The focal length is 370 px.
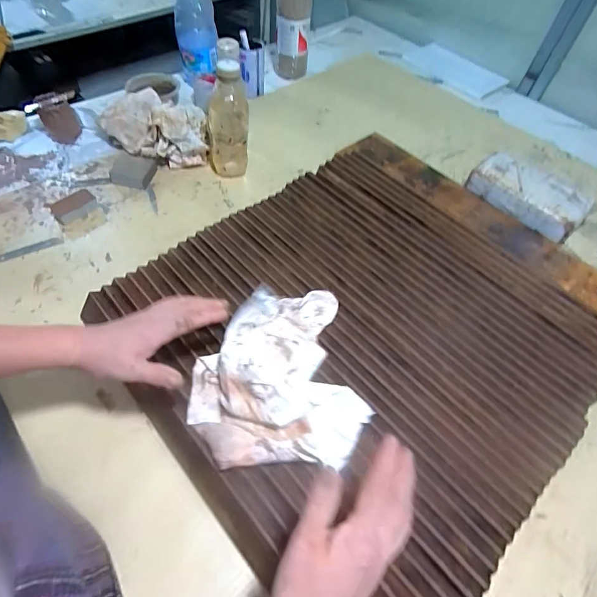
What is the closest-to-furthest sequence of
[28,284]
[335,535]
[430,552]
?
[335,535], [430,552], [28,284]

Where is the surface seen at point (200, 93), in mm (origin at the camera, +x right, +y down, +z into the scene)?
(-250, -521, 917)

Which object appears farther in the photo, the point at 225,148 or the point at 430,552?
the point at 225,148

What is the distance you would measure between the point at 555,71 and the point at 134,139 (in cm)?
107.9

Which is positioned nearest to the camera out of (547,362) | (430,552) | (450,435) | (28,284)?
(430,552)

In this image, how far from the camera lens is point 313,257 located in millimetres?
602

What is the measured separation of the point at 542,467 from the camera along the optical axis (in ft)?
1.47

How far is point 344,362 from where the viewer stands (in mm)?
503

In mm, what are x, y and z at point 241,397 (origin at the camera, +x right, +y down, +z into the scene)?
(-64, 110, 424)

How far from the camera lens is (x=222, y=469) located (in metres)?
0.41

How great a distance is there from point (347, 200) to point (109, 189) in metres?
0.46

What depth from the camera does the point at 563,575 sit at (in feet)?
1.42

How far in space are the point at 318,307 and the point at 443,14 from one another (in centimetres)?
119.1

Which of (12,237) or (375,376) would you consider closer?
(375,376)

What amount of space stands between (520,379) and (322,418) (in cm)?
27.5

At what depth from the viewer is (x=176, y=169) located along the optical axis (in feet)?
2.51

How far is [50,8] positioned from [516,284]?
1.56 metres

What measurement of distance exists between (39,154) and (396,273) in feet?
2.57

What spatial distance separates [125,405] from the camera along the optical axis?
49.1 centimetres

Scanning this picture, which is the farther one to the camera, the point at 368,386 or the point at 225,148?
the point at 225,148

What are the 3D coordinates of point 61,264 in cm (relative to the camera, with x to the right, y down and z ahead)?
(-39.5, -5.8, 61.3)

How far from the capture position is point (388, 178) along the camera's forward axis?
727mm

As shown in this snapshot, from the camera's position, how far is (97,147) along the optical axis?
0.80 m
